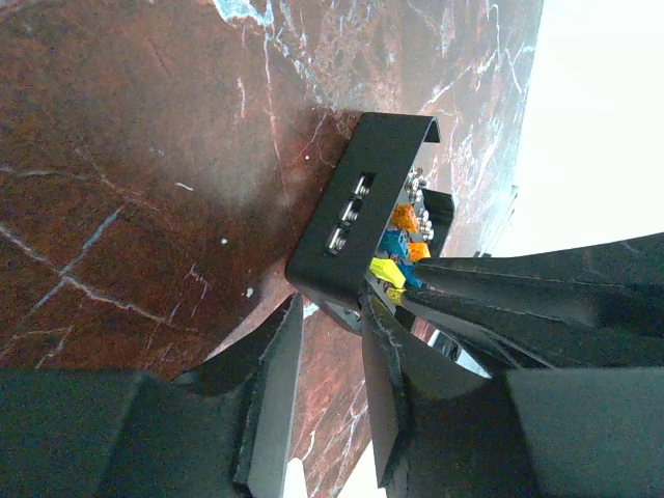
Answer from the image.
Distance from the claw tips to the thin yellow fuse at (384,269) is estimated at 0.03 m.
